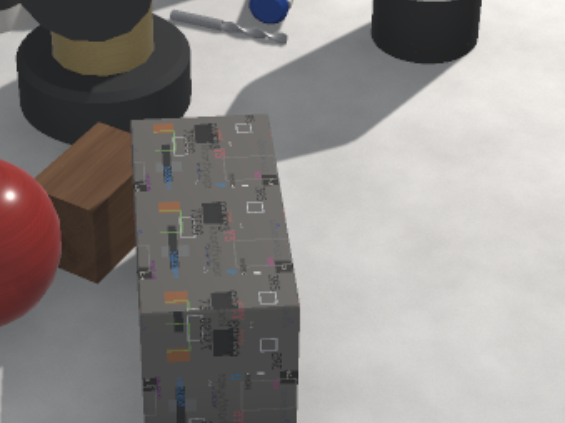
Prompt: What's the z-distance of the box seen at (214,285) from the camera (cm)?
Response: 63.4

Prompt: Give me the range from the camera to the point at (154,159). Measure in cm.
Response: 69.8

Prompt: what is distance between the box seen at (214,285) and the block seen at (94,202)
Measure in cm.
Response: 11.7

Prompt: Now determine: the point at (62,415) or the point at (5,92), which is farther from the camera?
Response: point at (5,92)

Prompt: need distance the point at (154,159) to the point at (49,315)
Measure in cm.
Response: 9.4

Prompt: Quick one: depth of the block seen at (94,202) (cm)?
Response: 73.0

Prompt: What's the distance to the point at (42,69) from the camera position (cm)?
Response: 82.8

